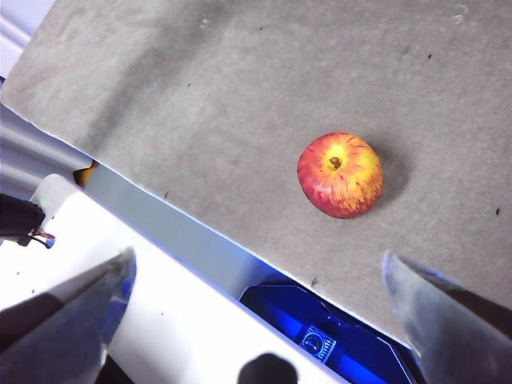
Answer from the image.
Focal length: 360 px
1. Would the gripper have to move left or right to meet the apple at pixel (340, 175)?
Right, no doubt.
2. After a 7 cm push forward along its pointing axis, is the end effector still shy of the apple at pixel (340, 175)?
Yes.
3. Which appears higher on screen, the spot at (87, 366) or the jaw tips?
In the picture, the jaw tips appear higher than the spot at (87, 366).
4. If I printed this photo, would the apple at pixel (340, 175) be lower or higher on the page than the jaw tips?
In the photo, the apple at pixel (340, 175) appears higher than the jaw tips.
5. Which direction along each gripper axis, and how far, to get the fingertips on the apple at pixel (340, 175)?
Move the gripper 6.3 cm right, 2.1 cm down and 15.9 cm forward.
